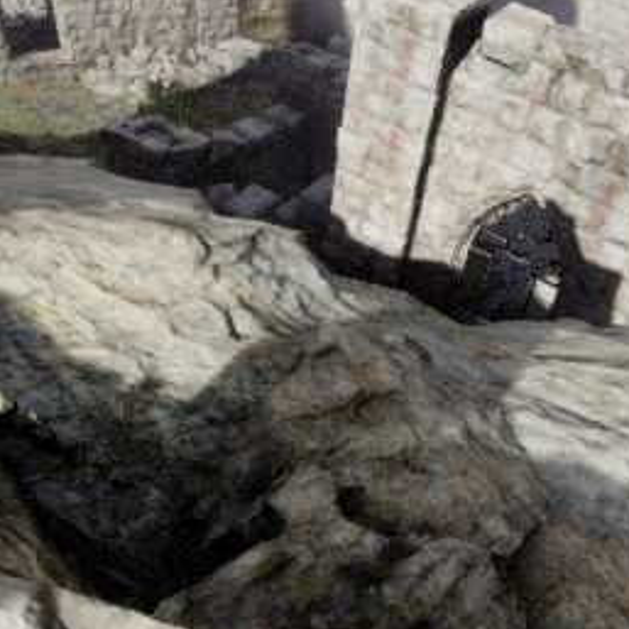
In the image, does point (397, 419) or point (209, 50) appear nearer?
point (397, 419)

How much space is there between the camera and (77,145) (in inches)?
883

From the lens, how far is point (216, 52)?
27024 millimetres

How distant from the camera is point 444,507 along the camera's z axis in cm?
426

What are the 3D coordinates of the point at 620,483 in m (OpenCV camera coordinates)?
(1.99, 1.09, 4.91)

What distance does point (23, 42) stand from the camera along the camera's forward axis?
28047mm

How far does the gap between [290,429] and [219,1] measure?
24641 millimetres

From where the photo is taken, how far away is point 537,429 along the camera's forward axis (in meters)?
5.29

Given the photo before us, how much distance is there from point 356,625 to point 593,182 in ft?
24.9

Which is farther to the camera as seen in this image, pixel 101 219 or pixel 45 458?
pixel 101 219

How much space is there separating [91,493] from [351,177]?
7.62m

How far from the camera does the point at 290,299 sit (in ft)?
21.8

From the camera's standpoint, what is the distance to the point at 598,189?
9.65 m

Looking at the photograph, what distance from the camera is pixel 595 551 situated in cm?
456

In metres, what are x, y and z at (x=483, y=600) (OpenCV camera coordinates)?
(0.86, 1.44, 3.89)

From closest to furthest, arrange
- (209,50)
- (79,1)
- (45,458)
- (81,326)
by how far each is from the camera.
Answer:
1. (45,458)
2. (81,326)
3. (79,1)
4. (209,50)

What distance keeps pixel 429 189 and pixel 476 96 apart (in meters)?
1.64

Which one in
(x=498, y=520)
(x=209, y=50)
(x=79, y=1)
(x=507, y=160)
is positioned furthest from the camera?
(x=209, y=50)

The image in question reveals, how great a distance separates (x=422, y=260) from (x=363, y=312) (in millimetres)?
5169

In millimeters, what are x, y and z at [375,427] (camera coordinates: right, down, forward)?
(363, 628, 4398)

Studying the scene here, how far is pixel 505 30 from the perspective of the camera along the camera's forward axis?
9.19m

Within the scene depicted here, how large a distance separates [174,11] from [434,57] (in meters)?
18.6
